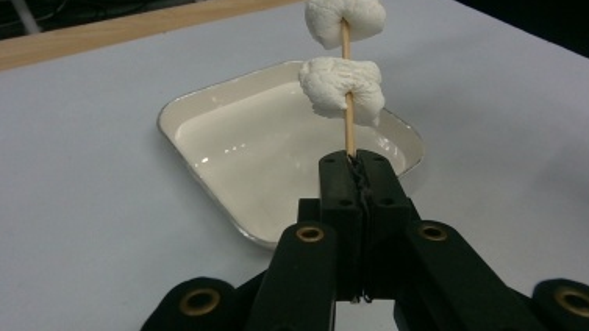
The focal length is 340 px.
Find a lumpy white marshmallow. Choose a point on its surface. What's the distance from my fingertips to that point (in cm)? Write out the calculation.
Where the fingertips would meet: at (347, 191), depth ≈ 11.4 cm
Lumpy white marshmallow: at (349, 3), depth ≈ 10.3 cm
Forward = object depth - fingertip depth = 10.3 - 11.4 = -1.1 cm
Right of the fingertips ≈ 0.0 cm
Down from the fingertips ≈ -5.8 cm
Distance = √(forward² + right² + down²) = √((-1.1)² + 0.0² + (-5.8)²) = 5.9 cm
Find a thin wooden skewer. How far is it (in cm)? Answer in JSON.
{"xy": [349, 94], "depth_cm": 9.6}
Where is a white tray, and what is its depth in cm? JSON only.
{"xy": [249, 135], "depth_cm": 25.8}
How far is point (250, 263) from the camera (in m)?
0.190
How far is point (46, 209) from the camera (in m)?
0.198
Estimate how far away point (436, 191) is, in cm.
24.3
